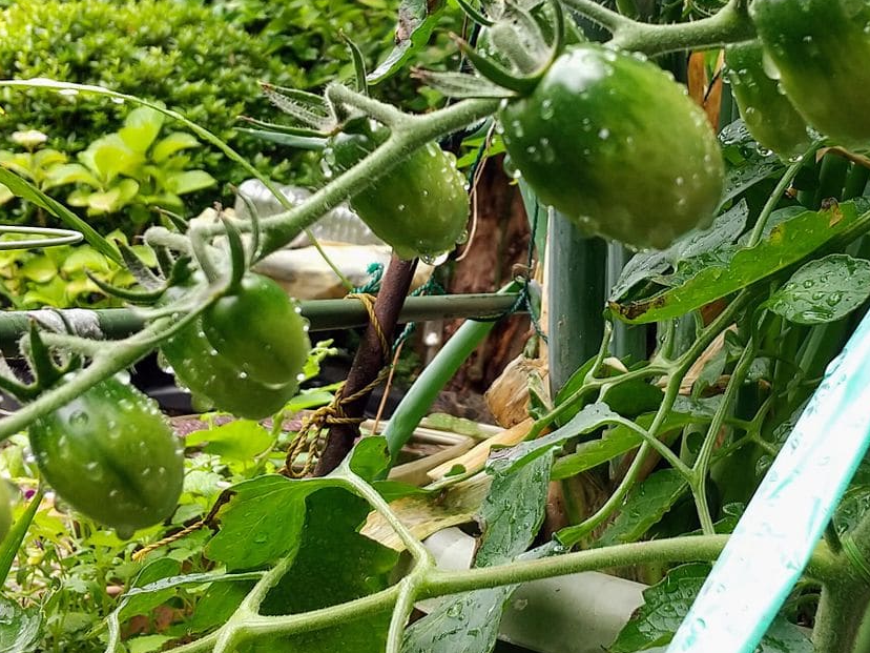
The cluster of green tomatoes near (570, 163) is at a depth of 10.1 in.
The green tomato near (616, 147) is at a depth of 10.0 in.
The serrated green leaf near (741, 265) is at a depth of 16.3 in.
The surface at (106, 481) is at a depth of 10.3 in.
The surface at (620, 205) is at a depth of 10.1 in.
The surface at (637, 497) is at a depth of 18.6 in.
